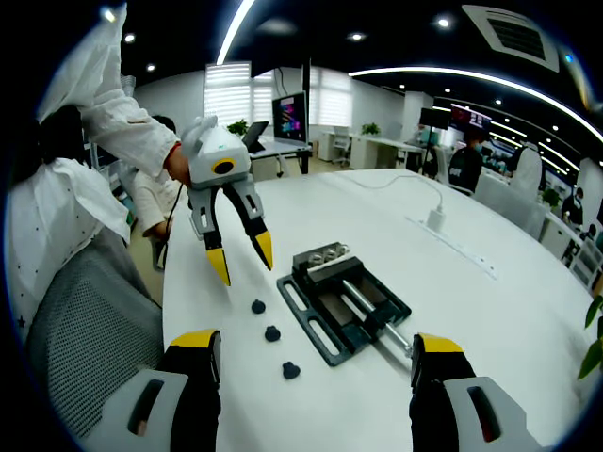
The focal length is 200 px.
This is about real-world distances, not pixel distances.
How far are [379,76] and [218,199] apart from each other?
18.451 ft

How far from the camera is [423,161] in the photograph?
325.6 centimetres

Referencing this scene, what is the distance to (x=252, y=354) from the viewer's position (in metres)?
0.19

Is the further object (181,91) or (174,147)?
(181,91)

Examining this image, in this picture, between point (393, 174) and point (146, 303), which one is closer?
point (146, 303)

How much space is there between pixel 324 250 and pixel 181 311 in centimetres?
22.5

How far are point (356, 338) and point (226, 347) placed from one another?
14.8 centimetres

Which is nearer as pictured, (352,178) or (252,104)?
(352,178)

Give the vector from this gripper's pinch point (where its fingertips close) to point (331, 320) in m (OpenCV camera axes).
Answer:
(0.020, 0.033, 0.091)

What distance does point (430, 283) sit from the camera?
0.941ft

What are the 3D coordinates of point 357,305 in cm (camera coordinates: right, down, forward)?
(5.6, 7.9, 22.3)

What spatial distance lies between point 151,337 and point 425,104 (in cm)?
596.3

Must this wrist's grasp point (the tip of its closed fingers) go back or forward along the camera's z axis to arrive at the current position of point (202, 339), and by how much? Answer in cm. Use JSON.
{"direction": "back", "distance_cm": 3.3}

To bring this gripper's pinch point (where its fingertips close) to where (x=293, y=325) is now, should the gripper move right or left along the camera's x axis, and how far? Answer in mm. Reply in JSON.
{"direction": "left", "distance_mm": 24}

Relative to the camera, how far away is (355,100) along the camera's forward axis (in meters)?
4.28

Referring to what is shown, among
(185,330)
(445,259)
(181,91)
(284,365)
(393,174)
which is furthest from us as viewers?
(181,91)

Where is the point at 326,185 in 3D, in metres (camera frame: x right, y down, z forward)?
(0.057, -0.189, 0.683)

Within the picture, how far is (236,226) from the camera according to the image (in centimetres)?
42.5

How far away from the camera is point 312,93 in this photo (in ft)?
12.56

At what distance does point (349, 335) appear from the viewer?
0.19 m

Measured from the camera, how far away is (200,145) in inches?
7.03

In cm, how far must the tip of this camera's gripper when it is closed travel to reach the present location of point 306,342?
10.1

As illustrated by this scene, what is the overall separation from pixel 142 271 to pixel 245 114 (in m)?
3.84

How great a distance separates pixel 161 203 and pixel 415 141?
13.575 feet

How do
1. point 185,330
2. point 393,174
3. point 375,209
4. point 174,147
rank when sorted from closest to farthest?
point 185,330
point 174,147
point 375,209
point 393,174

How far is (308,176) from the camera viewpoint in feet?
2.50

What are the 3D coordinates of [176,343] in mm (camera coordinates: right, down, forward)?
(-76, 60, 84)
